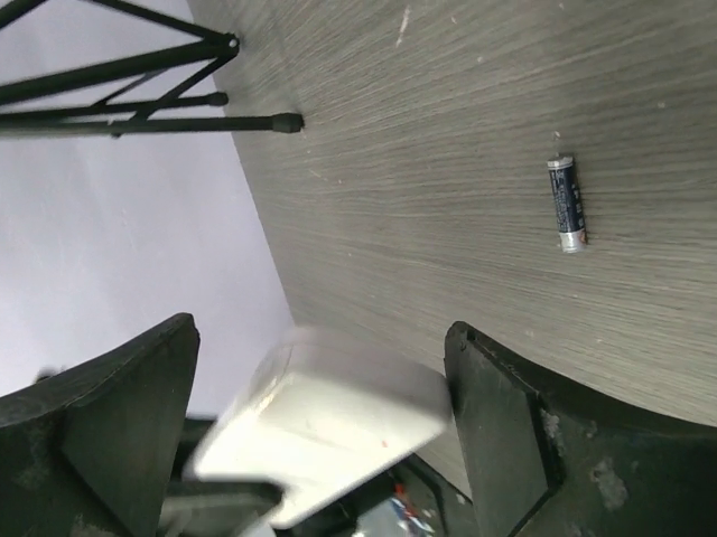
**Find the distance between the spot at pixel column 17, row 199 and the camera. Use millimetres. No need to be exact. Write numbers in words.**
Six hundred six millimetres

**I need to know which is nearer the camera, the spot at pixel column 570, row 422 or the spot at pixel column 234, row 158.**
The spot at pixel column 570, row 422

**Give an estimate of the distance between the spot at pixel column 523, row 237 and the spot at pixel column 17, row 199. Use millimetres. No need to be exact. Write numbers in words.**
Six hundred forty-three millimetres

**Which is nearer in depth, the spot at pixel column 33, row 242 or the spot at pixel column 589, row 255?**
The spot at pixel column 589, row 255

